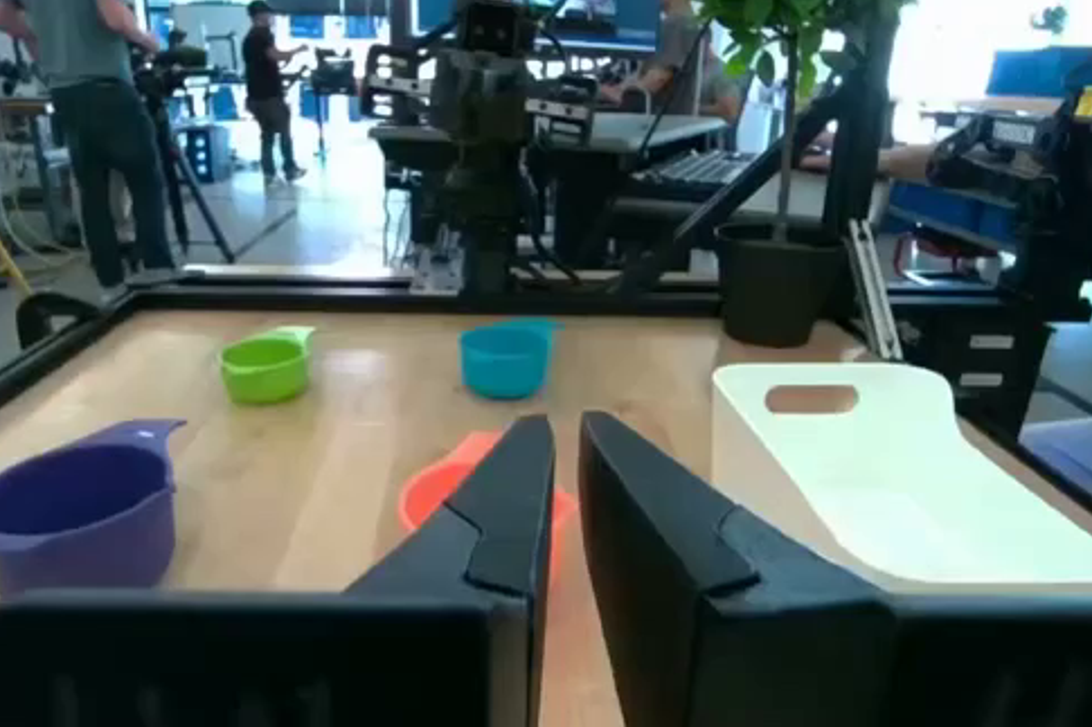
Q: is the light blue cup near (505, 347) thinner than 10 cm across
A: yes
Q: How far from the camera would you say the light blue cup near (505, 347) is? Give it in centimetres. Digits only.
A: 59.7
